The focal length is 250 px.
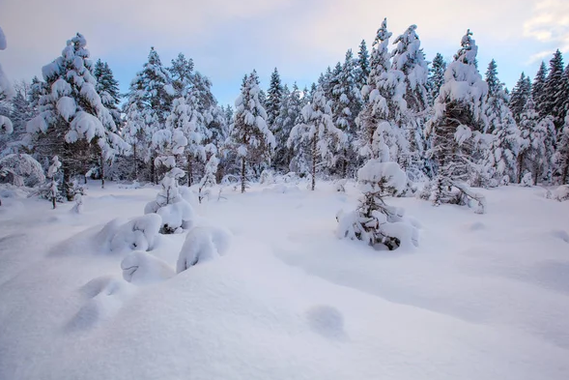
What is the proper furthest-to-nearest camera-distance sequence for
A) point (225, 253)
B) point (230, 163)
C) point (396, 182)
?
1. point (230, 163)
2. point (396, 182)
3. point (225, 253)

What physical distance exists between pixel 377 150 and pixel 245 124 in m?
12.7

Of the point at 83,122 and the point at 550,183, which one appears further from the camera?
the point at 550,183

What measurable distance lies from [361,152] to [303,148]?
1552 centimetres

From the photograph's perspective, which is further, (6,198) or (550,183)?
(550,183)

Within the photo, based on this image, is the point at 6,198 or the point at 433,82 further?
the point at 433,82

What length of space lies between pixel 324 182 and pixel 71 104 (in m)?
20.3

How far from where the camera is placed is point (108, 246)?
5.99 meters

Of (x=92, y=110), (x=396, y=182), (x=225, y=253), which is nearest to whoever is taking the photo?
(x=225, y=253)

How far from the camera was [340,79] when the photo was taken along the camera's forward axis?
84.0 feet

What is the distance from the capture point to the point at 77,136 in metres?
14.3

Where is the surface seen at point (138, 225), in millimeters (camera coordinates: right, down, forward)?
(-3645, 895, 6381)

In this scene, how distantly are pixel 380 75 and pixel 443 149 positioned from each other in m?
5.50

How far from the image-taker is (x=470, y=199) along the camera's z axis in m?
14.9

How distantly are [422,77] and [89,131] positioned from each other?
1966 centimetres

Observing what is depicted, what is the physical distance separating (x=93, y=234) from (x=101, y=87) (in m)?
30.3

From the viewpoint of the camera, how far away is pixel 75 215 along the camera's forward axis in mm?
10925

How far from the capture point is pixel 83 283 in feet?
13.6

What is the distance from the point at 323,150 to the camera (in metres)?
23.4

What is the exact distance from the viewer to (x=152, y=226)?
6359 millimetres

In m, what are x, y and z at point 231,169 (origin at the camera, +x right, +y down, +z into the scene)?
(-6.88, -2.66, 33.18)

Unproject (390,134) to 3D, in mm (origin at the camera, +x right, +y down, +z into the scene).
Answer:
(6178, -3191, 14639)

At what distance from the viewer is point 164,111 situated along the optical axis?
27.1 meters
